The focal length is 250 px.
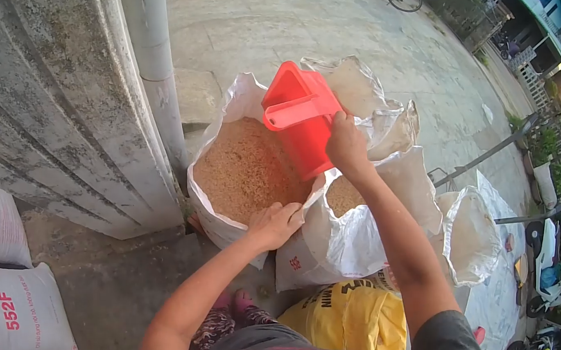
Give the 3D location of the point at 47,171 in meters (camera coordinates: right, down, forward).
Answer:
(-0.417, -0.025, 0.311)

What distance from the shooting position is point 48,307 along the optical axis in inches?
25.56

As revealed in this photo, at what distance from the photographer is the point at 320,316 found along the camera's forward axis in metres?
0.95

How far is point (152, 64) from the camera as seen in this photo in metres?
0.33

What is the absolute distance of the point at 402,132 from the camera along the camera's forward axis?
0.85 m

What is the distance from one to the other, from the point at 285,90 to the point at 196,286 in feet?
1.44

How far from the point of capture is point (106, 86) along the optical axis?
0.25 metres

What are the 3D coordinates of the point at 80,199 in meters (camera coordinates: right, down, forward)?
(-0.487, 0.044, 0.471)

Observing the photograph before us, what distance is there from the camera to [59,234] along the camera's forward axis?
933mm

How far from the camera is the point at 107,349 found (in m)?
0.84

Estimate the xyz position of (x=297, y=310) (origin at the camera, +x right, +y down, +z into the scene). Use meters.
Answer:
(0.101, 0.672, 1.127)

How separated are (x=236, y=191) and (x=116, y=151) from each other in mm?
348

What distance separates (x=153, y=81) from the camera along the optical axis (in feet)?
1.20

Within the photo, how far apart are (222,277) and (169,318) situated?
4.13 inches

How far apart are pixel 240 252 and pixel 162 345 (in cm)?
19.3

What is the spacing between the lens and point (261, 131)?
0.75 metres

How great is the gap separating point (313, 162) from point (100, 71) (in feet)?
1.79

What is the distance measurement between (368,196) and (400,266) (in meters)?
0.12
